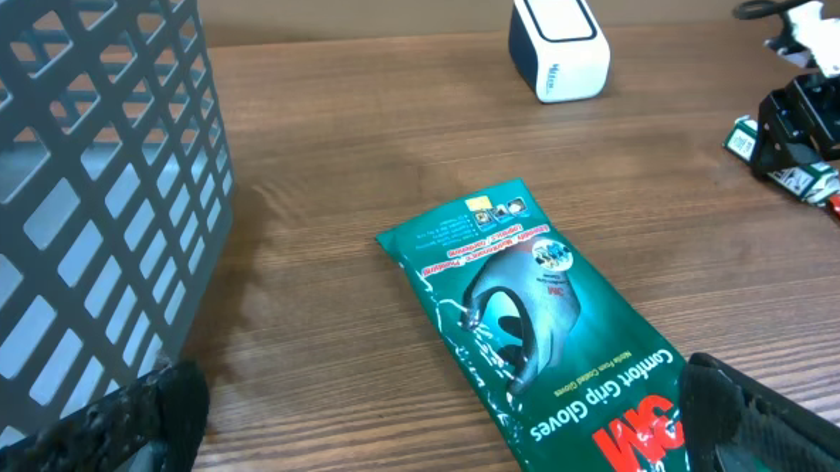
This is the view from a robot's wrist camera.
**Question:** Move the end effector until it points at the grey basket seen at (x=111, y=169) — how far in each direction, sideways and vertical? Say it as you would aloud.
**Answer:** fourteen centimetres to the left; one centimetre up

**Question:** With 9 centimetres more along my pointing direction, would I still be short of the packet seen at (x=572, y=367)? Yes or no?
**Answer:** yes

**Question:** What's the remaining forward stroke to the grey basket? Say it as you would aloud.
**Answer:** eleven centimetres

